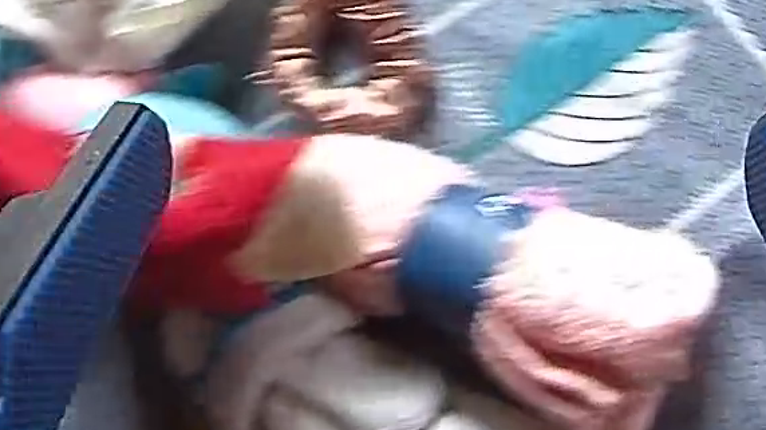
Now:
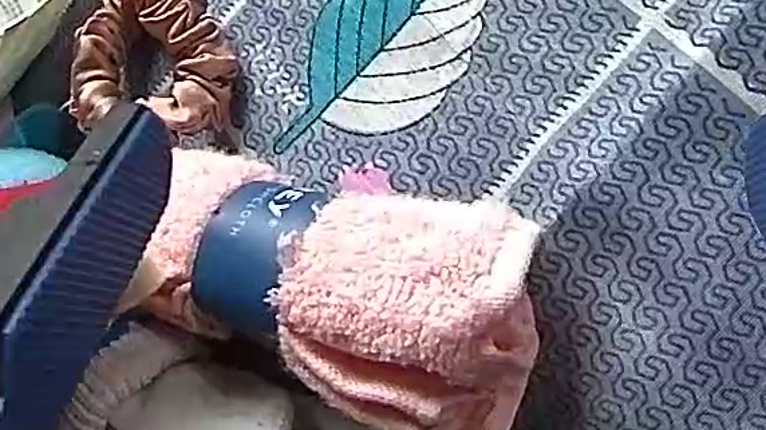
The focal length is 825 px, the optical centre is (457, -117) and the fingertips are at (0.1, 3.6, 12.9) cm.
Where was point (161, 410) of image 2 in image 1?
[323, 373]
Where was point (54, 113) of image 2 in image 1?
[223, 77]
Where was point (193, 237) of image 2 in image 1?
[409, 220]
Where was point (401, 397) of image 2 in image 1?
[584, 385]
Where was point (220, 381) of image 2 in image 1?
[378, 356]
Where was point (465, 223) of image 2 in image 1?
[664, 248]
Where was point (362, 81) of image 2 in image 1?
[552, 117]
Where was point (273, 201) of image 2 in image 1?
[482, 203]
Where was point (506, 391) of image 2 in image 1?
[653, 397]
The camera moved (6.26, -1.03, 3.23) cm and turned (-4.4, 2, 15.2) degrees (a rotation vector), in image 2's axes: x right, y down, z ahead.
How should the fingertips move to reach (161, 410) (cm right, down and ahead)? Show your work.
Match in image 1: (323, 373)
Lens distortion: too large to triangulate
Depth ~ 15.8 cm
Right of the camera ~ -7.0 cm
Down from the camera ~ 12.6 cm
From the fingertips = (right, down, depth) - fingertips = (-7.0, 12.6, 15.8) - (0.1, 3.6, 12.9) = (-7.1, 9.0, 2.9) cm
Would the fingertips close on that exact spot? no
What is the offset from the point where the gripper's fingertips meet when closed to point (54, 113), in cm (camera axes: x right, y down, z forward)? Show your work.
Match in image 1: (223, 77)
Lens distortion: too large to triangulate
Depth ~ 25.6 cm
Right of the camera ~ -14.1 cm
Down from the camera ~ 8.0 cm
From the fingertips = (right, down, depth) - fingertips = (-14.1, 8.0, 25.6) - (0.1, 3.6, 12.9) = (-14.2, 4.4, 12.7) cm
Would the fingertips close on that exact spot? no
